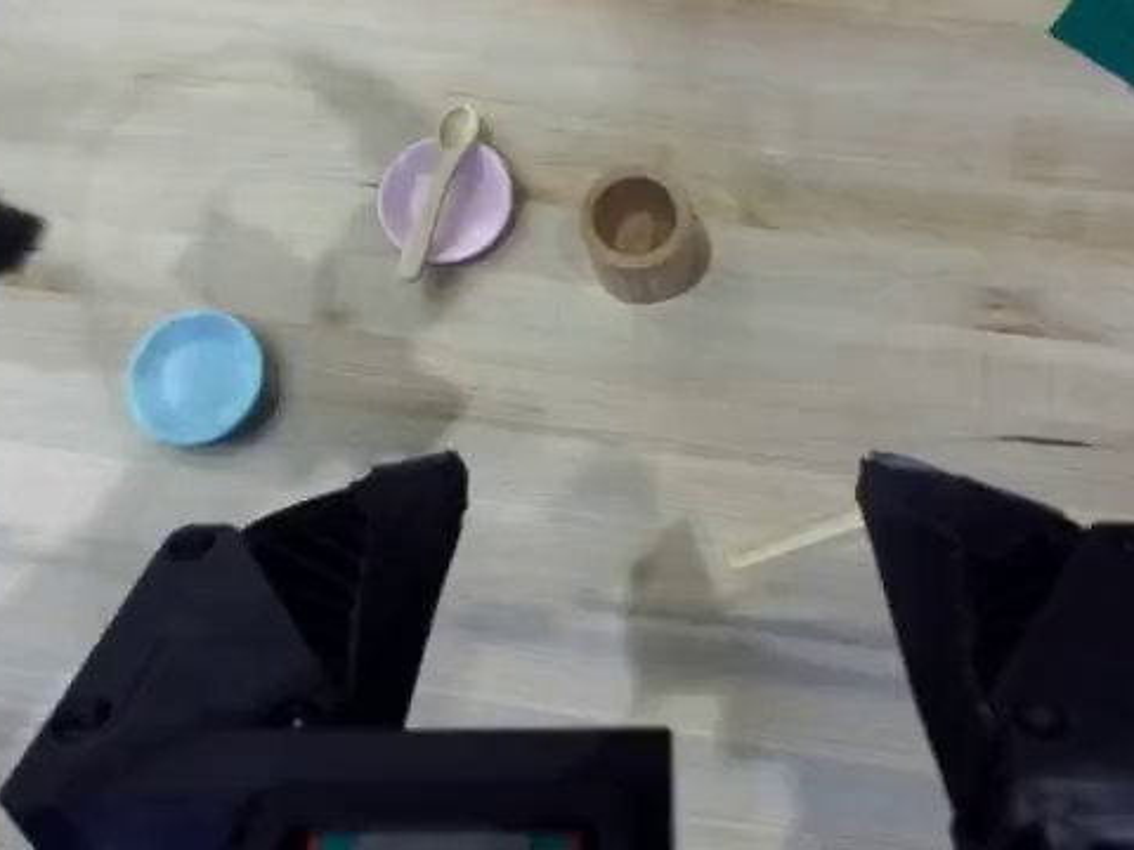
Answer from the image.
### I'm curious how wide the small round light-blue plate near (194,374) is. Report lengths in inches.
About 3.1 in.

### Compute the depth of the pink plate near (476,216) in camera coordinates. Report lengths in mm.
Around 503 mm.

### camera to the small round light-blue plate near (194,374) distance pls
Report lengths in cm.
Estimated at 49.8 cm.

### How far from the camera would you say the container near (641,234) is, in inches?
Maybe 18.8 in.

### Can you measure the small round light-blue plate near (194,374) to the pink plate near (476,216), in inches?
Around 7.3 in.

